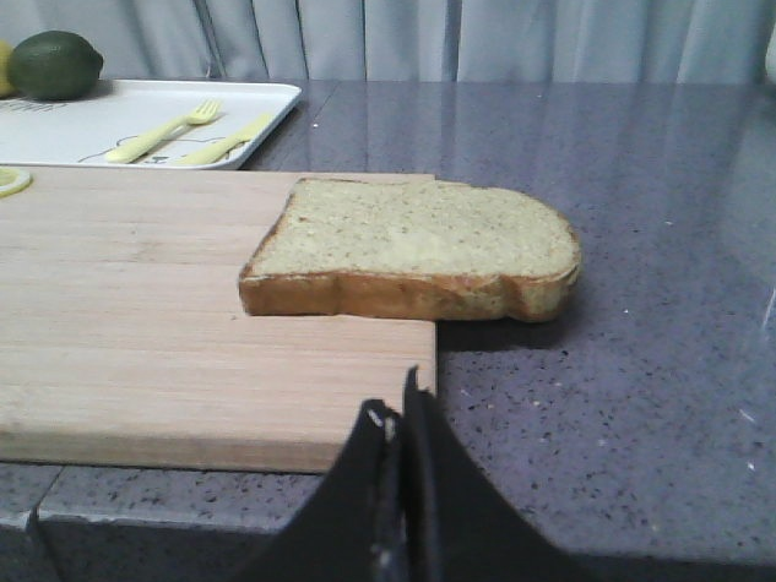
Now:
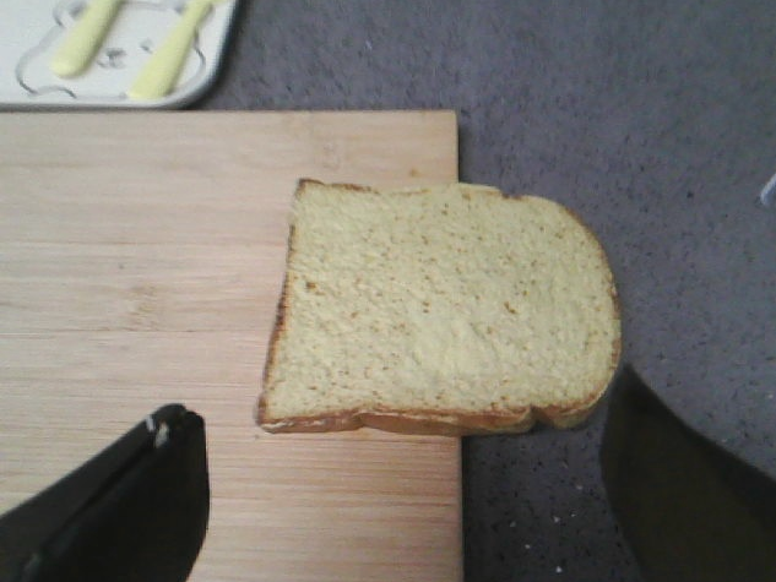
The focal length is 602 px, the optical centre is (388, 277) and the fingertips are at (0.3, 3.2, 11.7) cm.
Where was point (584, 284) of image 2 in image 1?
[544, 226]
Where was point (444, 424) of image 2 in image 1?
[418, 284]
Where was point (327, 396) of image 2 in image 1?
[310, 265]
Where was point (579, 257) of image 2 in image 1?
[538, 215]
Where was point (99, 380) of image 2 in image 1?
[92, 285]
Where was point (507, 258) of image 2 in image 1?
[476, 212]
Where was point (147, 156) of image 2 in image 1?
[172, 185]
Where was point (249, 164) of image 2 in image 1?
[258, 192]
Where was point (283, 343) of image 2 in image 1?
[274, 242]
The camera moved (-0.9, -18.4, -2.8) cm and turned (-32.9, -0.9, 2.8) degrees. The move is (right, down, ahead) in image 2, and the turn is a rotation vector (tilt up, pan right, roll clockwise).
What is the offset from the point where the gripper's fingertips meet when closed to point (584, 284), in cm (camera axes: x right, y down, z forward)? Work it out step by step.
In image 1: (544, 226)
Lens distortion: small
Corrected for the turn = (544, 226) rotated by (32.9, 0.9, -2.8) degrees = (584, -202)
Disparity in y = -202 − 284 = -486 px
Pixels from centre = -202 − 277 = -479 px
Depth = (focal length × move down − pixels from centre × move ahead) / disparity = (602 × (-18.4) − (-479) × (-2.8)) / (-486) = (-11076.8 − 1341.2) / (-486) = -12418 / (-486) = 25.6 cm
Right of the camera = (x − centre x) × depth / focal length = (584 − 388) × 25.6 / 602 = 8.3 cm
Down from the camera = (y − centre y) × depth / focal length = (284 − 277) × 25.6 / 602 = 0.3 cm
Offset = (right, down, depth) − fingertips = (8.3, 0.3, 25.6) − (0.3, 3.2, 11.7) = (8.0, -2.9, 13.9) cm
Between the fingers? no
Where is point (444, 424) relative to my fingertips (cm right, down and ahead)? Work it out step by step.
In image 1: (418, 284)
Lens distortion: small
Corrected for the turn = (418, 284) rotated by (32.9, 0.9, -2.8) degrees = (425, -105)
Disparity in y = -105 − 424 = -529 px
Pixels from centre = -105 − 277 = -382 px
Depth = (focal length × move down − pixels from centre × move ahead) / disparity = (602 × (-18.4) − (-382) × (-2.8)) / (-529) = (-11076.8 − 1069.6) / (-529) = -12146.4 / (-529) = 23.0 cm
Right of the camera = (x − centre x) × depth / focal length = (444 − 388) × 23.0 / 602 = 2.1 cm
Down from the camera = (y − centre y) × depth / focal length = (424 − 277) × 23.0 / 602 = 5.6 cm
Offset = (right, down, depth) − fingertips = (2.1, 5.6, 23.0) − (0.3, 3.2, 11.7) = (1.8, 2.4, 11.3) cm
Between the fingers? no
